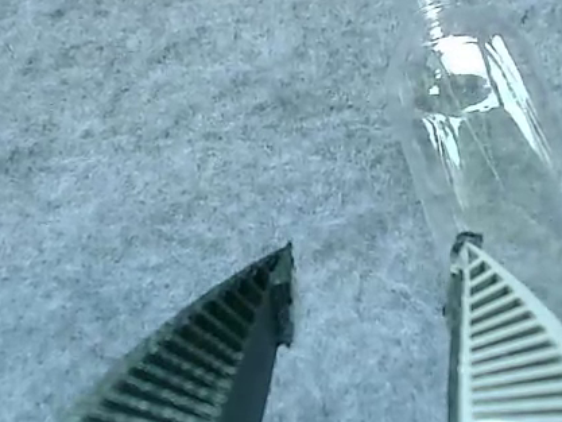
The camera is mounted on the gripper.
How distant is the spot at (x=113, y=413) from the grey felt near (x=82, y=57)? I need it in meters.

Around 0.144 meters.

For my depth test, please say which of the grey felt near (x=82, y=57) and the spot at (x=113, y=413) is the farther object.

Farther: the grey felt near (x=82, y=57)

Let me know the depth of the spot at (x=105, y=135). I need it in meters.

Depth: 0.191 meters.

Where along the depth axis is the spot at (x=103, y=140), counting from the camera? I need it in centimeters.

The camera is 19.1 centimeters from the spot at (x=103, y=140).

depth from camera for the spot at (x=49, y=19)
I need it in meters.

Close to 0.207 meters.

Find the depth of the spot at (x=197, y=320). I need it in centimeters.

I'd say 10.8 centimeters.

